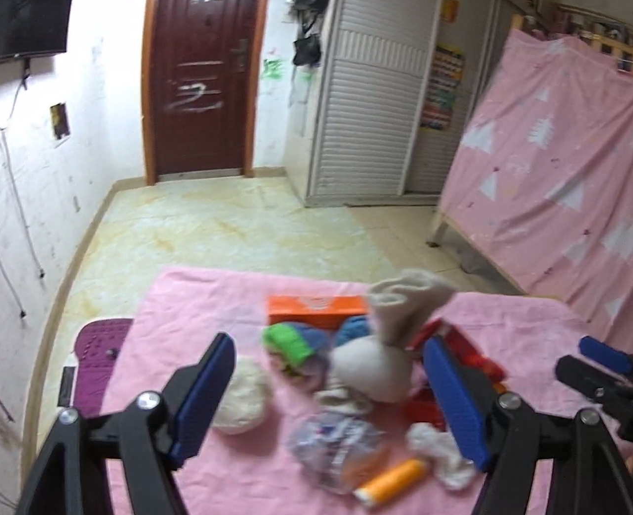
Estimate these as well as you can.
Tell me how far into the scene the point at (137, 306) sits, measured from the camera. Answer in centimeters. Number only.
121.9

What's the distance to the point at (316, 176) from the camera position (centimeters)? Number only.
200.9

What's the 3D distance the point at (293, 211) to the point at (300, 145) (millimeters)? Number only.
481

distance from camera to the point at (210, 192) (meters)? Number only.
2.179

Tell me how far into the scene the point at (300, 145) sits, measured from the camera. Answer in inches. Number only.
81.0

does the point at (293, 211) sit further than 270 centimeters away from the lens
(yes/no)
no

